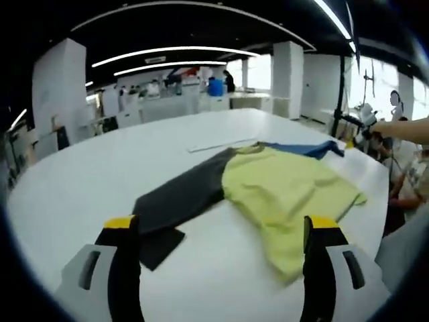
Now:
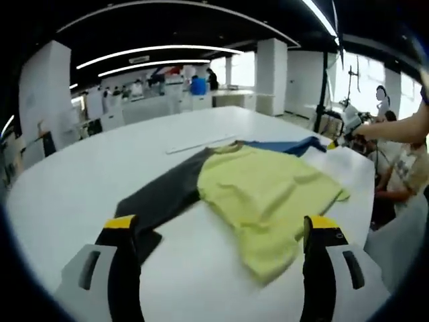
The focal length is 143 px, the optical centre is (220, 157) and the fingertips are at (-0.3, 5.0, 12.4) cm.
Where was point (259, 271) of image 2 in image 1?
[285, 270]
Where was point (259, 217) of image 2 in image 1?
[286, 217]
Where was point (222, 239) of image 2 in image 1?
[247, 238]
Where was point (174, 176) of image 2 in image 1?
[192, 177]
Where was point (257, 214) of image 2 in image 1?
[283, 214]
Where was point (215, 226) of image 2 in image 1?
[240, 225]
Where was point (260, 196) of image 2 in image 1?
[284, 197]
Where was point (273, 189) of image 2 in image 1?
[296, 190]
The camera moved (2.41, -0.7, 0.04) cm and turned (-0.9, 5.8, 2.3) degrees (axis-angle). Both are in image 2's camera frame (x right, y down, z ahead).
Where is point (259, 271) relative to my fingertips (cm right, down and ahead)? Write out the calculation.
In image 1: (285, 270)
Lens distortion: too large to triangulate
Estimated depth ≈ 14.0 cm
Right of the camera ≈ 5.1 cm
Down from the camera ≈ 15.1 cm
Offset = (right, down, depth) - fingertips = (5.1, 15.1, 14.0) - (-0.3, 5.0, 12.4) = (5.4, 10.1, 1.6) cm
Between the fingers? no
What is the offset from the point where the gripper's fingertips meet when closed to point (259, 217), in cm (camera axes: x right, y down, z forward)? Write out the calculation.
In image 1: (286, 217)
Lens distortion: too large to triangulate
Estimated depth ≈ 22.4 cm
Right of the camera ≈ 6.8 cm
Down from the camera ≈ 10.3 cm
Offset = (right, down, depth) - fingertips = (6.8, 10.3, 22.4) - (-0.3, 5.0, 12.4) = (7.1, 5.3, 10.0) cm
Between the fingers? no
